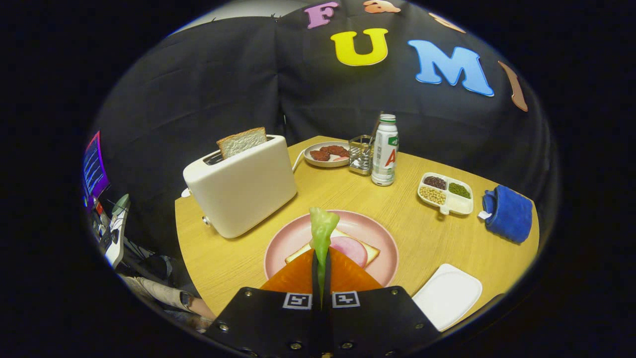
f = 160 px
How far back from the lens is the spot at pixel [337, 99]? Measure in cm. 73.6
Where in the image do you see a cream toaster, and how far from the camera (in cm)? [243, 192], 27.5 cm
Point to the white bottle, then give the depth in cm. [385, 149], 35.6 cm
